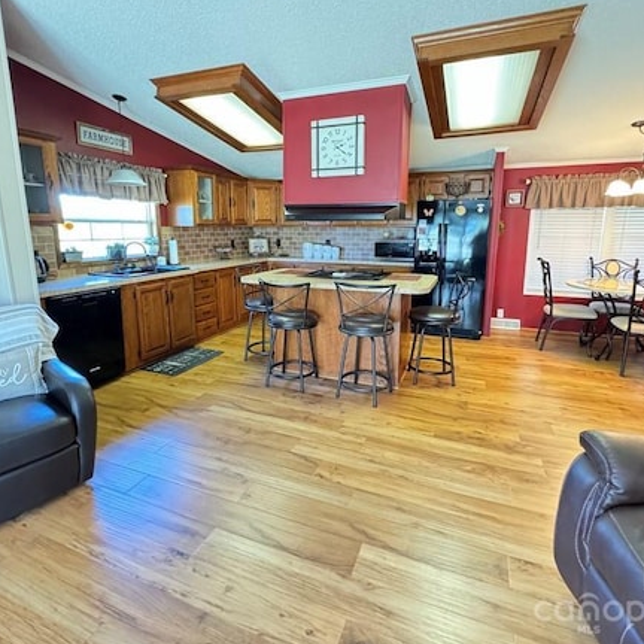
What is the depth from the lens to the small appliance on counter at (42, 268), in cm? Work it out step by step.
Opposite edges: (36, 250), (41, 282)
Real span across the view: about 28.1 cm
Span in the image = sqrt((41 - 36)^2 + (282 - 250)^2) = 32 px
Focal length: about 380 px
Distance from the camera = focal length * real span / span in the image = 380 * 28.1 / 32 = 333.7 cm
